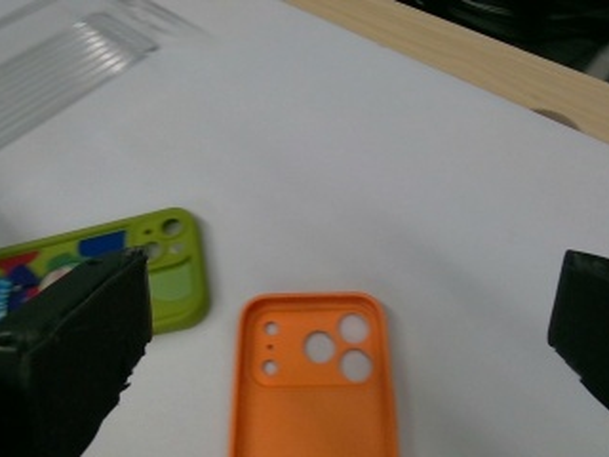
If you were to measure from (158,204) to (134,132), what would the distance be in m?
0.07

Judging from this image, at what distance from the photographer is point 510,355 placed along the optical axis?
20.4cm

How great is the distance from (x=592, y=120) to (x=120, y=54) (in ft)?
1.28

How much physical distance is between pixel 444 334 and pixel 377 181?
104mm

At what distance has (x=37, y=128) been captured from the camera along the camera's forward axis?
318mm

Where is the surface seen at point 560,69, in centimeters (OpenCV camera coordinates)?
(21.7, -13.5, 34.6)

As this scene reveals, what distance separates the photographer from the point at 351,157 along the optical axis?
0.922 feet

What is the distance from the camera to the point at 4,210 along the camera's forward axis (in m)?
0.28

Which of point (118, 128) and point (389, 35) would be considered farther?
point (389, 35)

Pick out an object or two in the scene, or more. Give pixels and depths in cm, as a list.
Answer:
- orange case (314, 379): 20.4 cm
- green case (181, 277): 22.9 cm

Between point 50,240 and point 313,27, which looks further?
point 313,27

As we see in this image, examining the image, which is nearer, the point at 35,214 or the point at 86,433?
the point at 86,433

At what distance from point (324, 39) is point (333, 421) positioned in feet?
0.98

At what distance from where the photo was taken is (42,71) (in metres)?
0.36

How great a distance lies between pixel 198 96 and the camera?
1.066 feet

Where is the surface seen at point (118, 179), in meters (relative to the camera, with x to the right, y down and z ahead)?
(-0.127, -0.033, 0.284)

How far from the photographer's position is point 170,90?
33.1 centimetres

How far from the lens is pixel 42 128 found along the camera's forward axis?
31.8 centimetres
